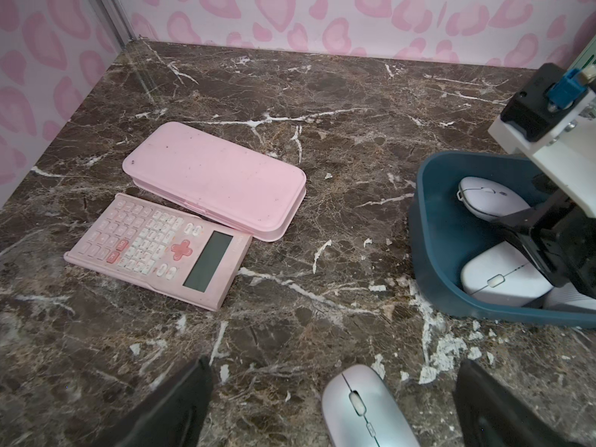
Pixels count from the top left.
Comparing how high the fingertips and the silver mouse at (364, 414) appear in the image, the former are higher.
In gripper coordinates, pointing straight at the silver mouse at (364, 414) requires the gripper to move down.
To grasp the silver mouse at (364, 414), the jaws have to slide right.
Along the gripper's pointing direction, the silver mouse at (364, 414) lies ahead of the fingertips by 5.1 centimeters.
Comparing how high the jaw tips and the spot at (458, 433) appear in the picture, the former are higher.
